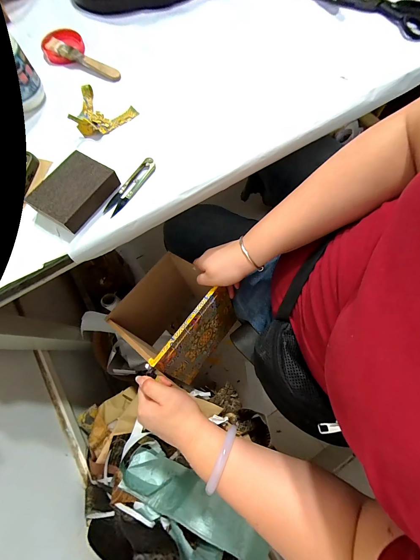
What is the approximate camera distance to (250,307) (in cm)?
47.1

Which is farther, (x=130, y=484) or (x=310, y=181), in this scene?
(x=130, y=484)

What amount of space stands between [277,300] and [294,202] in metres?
0.16

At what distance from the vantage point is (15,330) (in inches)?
18.48

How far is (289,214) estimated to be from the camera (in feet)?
1.05

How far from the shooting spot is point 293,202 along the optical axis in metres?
0.32

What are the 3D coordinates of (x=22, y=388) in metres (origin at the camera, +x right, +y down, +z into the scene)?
(-0.388, 0.225, 0.491)

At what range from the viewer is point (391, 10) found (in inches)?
16.55

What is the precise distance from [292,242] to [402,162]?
0.14m

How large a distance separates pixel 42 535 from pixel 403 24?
1.11 metres

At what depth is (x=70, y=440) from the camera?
520 mm

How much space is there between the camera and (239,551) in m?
0.41

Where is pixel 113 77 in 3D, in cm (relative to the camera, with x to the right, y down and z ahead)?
(-15.8, -33.3, 38.9)

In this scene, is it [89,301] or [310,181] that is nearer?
[310,181]

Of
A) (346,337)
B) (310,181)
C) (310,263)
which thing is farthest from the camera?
(310,263)

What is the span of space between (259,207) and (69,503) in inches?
44.63

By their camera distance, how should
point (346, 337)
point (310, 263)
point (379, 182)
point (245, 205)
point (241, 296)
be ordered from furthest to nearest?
point (245, 205), point (241, 296), point (310, 263), point (379, 182), point (346, 337)

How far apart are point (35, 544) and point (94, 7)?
3.258ft

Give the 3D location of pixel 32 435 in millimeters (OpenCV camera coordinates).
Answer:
(-335, 294, 448)

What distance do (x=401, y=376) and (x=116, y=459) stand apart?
1.960 ft

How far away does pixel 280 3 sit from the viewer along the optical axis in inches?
19.40

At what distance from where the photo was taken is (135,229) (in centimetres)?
33.4

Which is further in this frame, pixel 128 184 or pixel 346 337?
pixel 128 184
